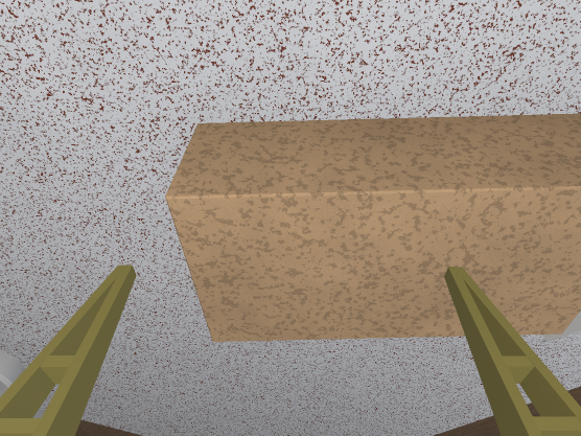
### Distance between the spot at pixel column 187, row 320 and the box near column 399, row 222 please
Measure in inches. Tell me briefly.
approx 8.7 inches

### From the viewpoint of this shot, is the spot at pixel column 22, row 70 under 4.4 inches away? Yes or no?
No

### How far is the box near column 399, row 222 from me, looking through this camera, in inches? Tell me briefly.
The camera is 5.8 inches from the box near column 399, row 222.

### How far does the spot at pixel column 314, row 135 lie from the point of view of this shot, in inches? Tell me briefly.
Roughly 6.8 inches from the viewpoint.

### Along the optical axis, what's the offset from the spot at pixel column 15, row 199 to the spot at pixel column 443, row 350, in inches? Tell me briefly.
Depth difference is 4.5 inches.

